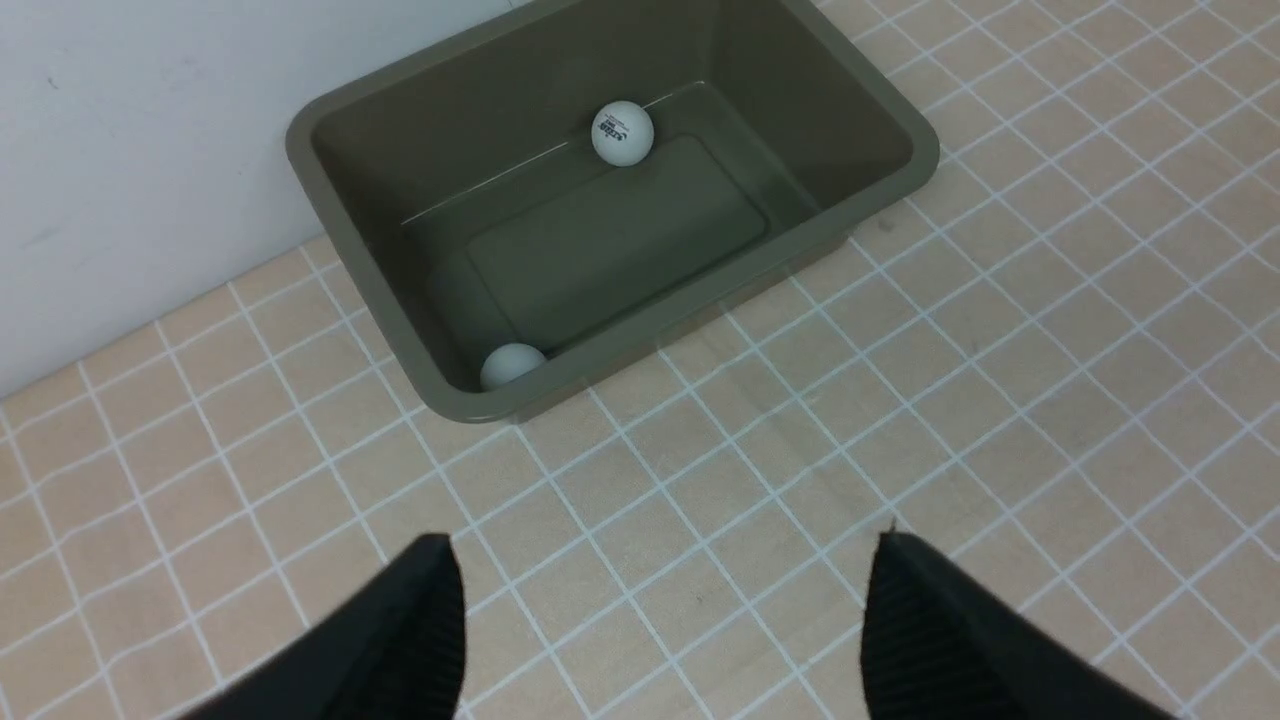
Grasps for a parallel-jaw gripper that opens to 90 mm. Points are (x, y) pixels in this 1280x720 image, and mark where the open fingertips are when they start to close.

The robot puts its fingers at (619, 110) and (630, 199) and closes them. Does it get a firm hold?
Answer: No

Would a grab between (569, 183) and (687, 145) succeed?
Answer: Yes

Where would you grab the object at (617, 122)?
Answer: [[587, 177], [658, 128]]

